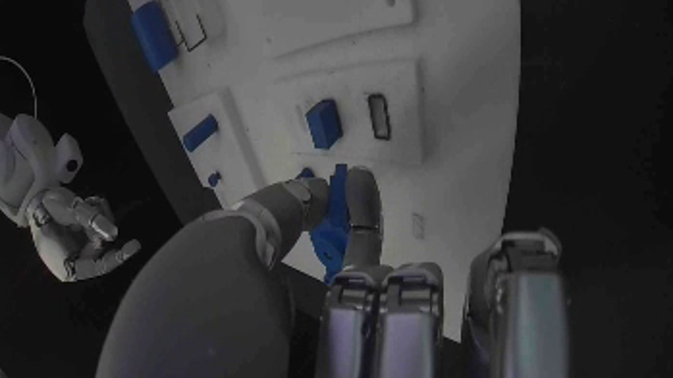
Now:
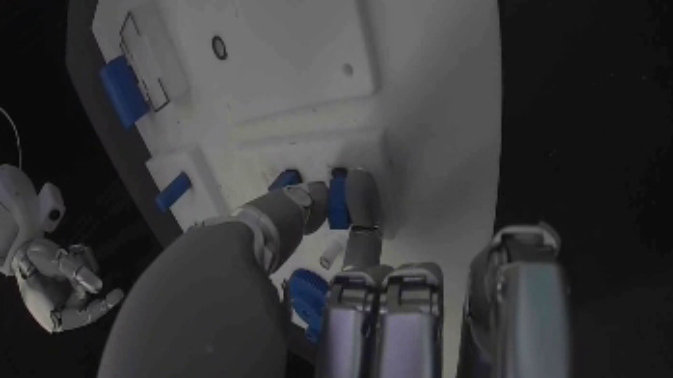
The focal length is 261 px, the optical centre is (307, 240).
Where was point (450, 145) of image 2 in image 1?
[477, 75]
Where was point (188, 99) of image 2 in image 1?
[222, 38]
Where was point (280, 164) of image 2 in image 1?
[316, 95]
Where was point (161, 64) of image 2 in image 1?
[200, 2]
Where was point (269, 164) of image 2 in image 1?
[304, 97]
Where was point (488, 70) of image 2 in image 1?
[511, 8]
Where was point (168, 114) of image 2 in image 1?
[199, 57]
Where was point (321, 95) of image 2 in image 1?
[363, 25]
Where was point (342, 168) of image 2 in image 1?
[377, 96]
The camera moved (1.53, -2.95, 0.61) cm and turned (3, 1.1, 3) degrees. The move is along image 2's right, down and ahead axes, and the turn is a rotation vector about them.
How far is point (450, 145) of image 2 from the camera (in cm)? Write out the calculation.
Same point in image 1: (477, 75)
Lens distortion: too large to triangulate
Depth ≈ 9.7 cm
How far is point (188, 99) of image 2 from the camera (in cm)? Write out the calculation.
Same point in image 1: (222, 38)
Lens distortion: too large to triangulate
Depth ≈ 19.0 cm
